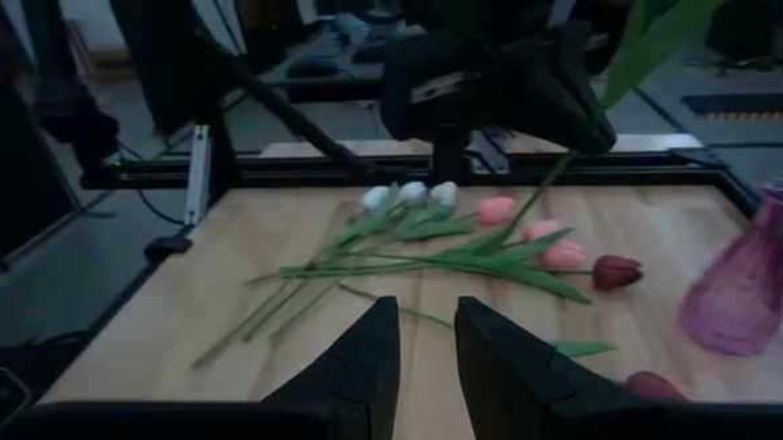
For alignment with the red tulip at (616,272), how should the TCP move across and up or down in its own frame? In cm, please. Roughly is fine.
21 cm right and 12 cm down

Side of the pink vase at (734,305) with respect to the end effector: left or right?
Right

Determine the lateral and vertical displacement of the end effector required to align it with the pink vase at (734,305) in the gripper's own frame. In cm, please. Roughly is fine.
27 cm right and 12 cm down

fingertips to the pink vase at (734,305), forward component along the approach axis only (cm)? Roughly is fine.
21 cm

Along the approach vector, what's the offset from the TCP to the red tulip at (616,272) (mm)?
292 mm

